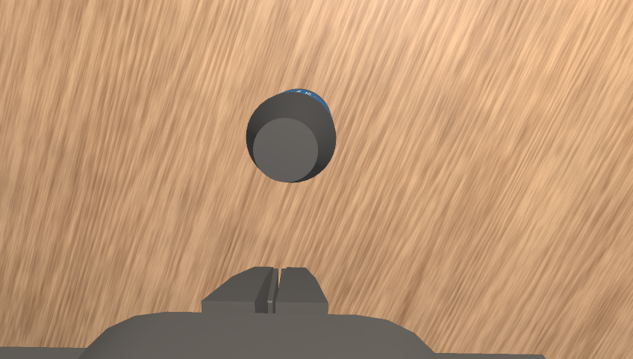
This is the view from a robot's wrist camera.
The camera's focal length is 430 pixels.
<question>Checking: how far is the bottle at (x=291, y=136) from my camera right now? Roughly is fine.</question>
<answer>8 inches.</answer>
<question>Checking: how far is the point at (x=362, y=93) from my camera right now? Roughly is fine.</question>
<answer>13 inches.</answer>
<question>Checking: how far is the point at (x=385, y=107) from my camera right now? Roughly is fine.</question>
<answer>13 inches.</answer>
<question>Checking: how far is the point at (x=319, y=105) from my camera right now? Roughly is fine.</question>
<answer>9 inches.</answer>
